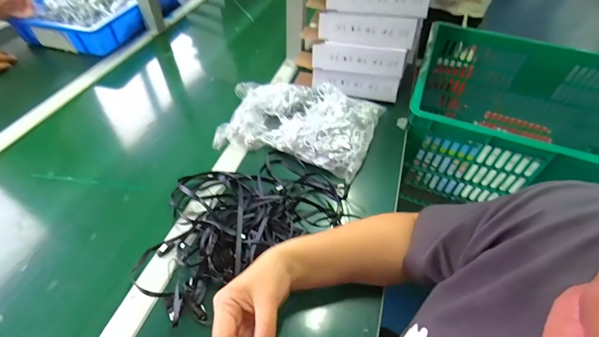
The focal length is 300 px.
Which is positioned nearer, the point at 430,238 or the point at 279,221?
the point at 430,238

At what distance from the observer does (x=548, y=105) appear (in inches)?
36.55

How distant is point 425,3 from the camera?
1.845ft

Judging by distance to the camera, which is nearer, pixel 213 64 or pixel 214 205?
pixel 214 205

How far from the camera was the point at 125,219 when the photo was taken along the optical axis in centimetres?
52.1

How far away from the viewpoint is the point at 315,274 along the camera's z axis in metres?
0.374

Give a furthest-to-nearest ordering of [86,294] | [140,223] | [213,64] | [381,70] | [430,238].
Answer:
[213,64] > [381,70] > [140,223] > [86,294] > [430,238]

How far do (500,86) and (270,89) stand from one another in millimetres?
734

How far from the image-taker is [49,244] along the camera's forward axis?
1.534 ft

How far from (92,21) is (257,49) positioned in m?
0.486

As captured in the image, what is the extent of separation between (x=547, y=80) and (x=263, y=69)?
0.882 m

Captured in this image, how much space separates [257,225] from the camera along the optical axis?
0.471m

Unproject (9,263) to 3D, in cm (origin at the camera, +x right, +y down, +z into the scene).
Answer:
(-43.7, 14.2, 45.7)

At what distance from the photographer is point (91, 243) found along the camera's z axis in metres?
0.476

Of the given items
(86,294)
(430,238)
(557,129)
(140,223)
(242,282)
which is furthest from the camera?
(557,129)

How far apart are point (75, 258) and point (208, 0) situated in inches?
41.64

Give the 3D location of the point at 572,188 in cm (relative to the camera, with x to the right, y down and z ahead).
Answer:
(20.5, 1.5, 22.8)

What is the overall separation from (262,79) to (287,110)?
0.567 meters

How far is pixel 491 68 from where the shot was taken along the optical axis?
2.908 ft

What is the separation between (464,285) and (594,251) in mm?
90

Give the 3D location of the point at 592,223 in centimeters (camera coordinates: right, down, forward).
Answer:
(18.3, 3.5, 18.9)

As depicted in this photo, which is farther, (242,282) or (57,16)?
(57,16)

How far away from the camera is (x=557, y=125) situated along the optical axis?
97.1cm
